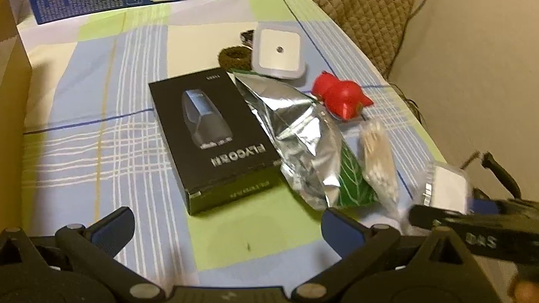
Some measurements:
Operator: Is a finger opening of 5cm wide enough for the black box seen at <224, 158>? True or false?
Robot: false
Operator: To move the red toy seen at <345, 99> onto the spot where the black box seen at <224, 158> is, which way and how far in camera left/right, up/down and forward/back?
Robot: 12.8cm to the left, 5.7cm down and 6.9cm back
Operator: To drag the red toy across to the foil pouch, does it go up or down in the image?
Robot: down
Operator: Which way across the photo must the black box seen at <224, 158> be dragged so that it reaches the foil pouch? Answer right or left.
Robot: right
